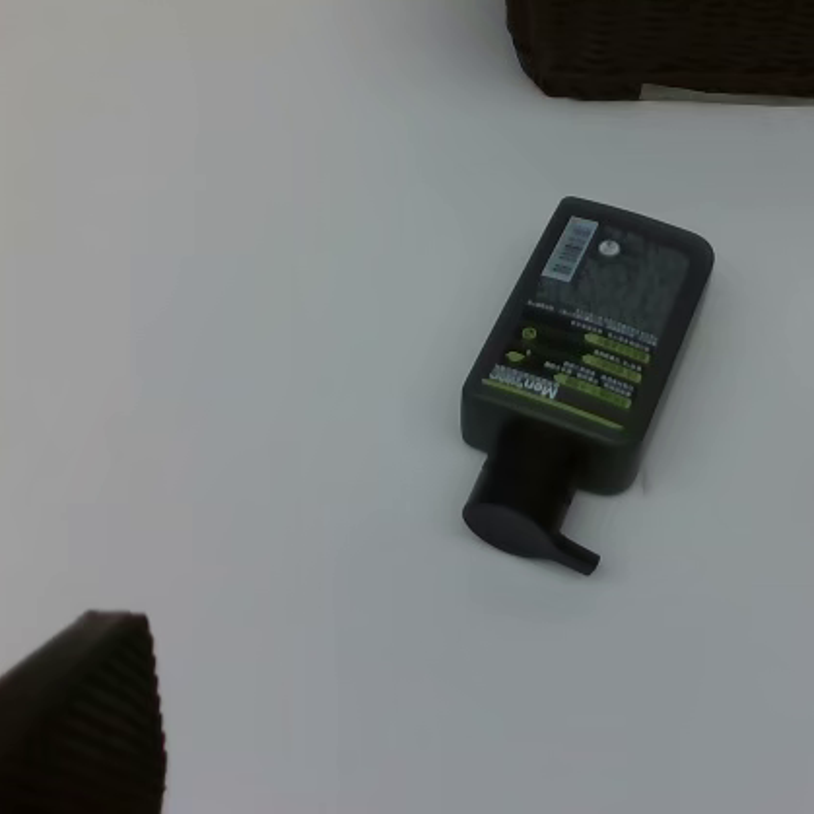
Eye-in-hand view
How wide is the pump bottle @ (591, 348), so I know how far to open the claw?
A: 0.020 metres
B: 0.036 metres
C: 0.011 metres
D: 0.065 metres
D

